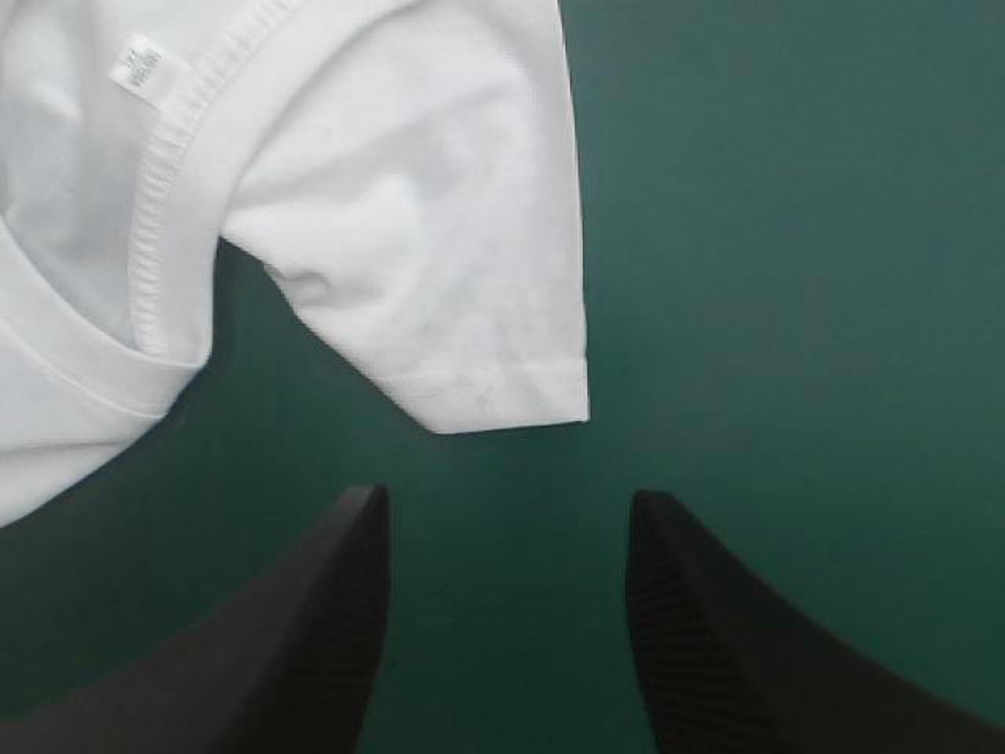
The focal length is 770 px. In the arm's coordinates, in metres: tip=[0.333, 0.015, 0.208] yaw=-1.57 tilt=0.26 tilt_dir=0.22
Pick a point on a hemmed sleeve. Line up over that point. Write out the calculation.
Hemmed sleeve: at (457, 236)
Where the gripper would land: (525, 399)
Gap right in the picture: about -0.023 m
Gap up in the picture: about 0.051 m
Picture right, in the arm's axes = (cos(yaw), sin(yaw)) = (cos(-1.57), sin(-1.57)) = (0.001, -1.000)
Picture up, in the arm's axes = (-sin(yaw), cos(yaw)) = (1.000, 0.001)
Move = gap right * picture right + gap up * picture up = -0.023 * (0.001, -1.000) + 0.051 * (1.000, 0.001) = (0.051, 0.023) m
New position = tip + move = (0.333, 0.015) + (0.051, 0.023) = (0.384, 0.038) m
Distance to move = sqrt(0.051^2 + 0.023^2) = 0.056 m
Lined up already (within 0.02 m)? 0.056 >= 0.02, so no
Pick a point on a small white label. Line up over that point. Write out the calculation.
Small white label: at (138, 65)
Where the gripper would land: (525, 399)
Gap right in the picture: about -0.119 m
Gap up in the picture: about 0.100 m
Picture right, in the arm's axes = (cos(yaw), sin(yaw)) = (cos(-1.57), sin(-1.57)) = (0.001, -1.000)
Picture up, in the arm's axes = (-sin(yaw), cos(yaw)) = (1.000, 0.001)
Move = gap right * picture right + gap up * picture up = -0.119 * (0.001, -1.000) + 0.100 * (1.000, 0.001) = (0.100, 0.119) m
New position = tip + move = (0.333, 0.015) + (0.100, 0.119) = (0.433, 0.134) m
Distance to move = sqrt(0.100^2 + 0.119^2) = 0.155 m
Lined up already (within 0.02 m)? 0.155 >= 0.02, so no
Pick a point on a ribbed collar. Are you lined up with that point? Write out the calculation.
Ribbed collar: at (175, 206)
Where the gripper would land: (525, 399)
Gap right in the picture: about -0.110 m
Gap up in the picture: about 0.058 m
Picture right, in the arm's axes = (cos(yaw), sin(yaw)) = (cos(-1.57), sin(-1.57)) = (0.001, -1.000)
Picture up, in the arm's axes = (-sin(yaw), cos(yaw)) = (1.000, 0.001)
Move = gap right * picture right + gap up * picture up = -0.110 * (0.001, -1.000) + 0.058 * (1.000, 0.001) = (0.058, 0.110) m
New position = tip + move = (0.333, 0.015) + (0.058, 0.110) = (0.391, 0.125) m
Distance to move = sqrt(0.058^2 + 0.110^2) = 0.124 m
Lined up (within 0.02 m)? 0.124 >= 0.02, so no
